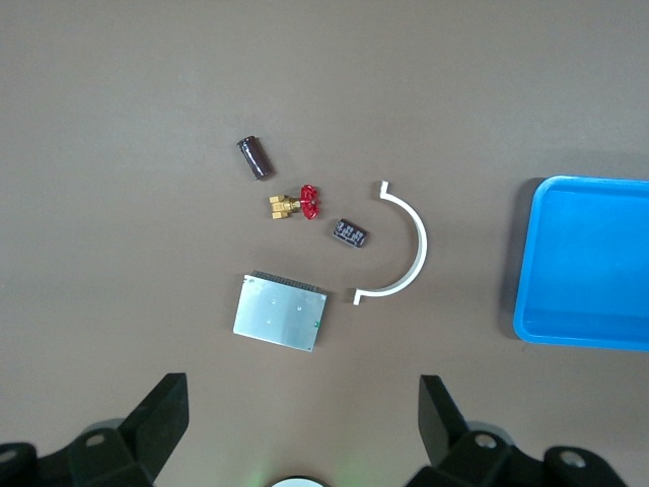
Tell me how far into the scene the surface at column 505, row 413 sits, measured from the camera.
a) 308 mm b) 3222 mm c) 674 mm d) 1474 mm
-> c
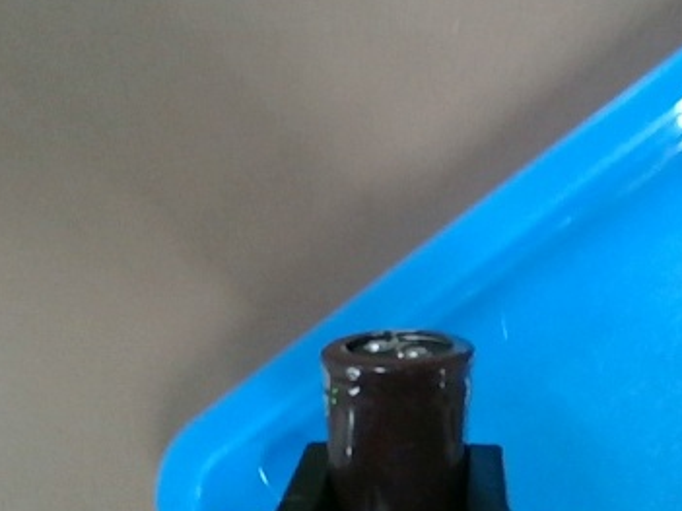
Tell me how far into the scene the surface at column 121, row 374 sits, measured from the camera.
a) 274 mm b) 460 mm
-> a
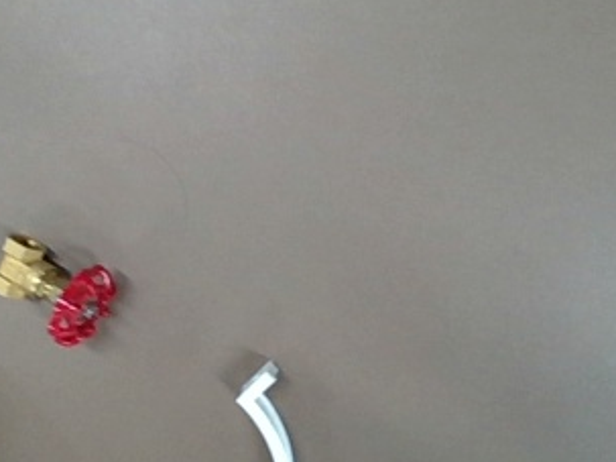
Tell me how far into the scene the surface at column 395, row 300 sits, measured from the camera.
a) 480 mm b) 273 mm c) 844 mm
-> a
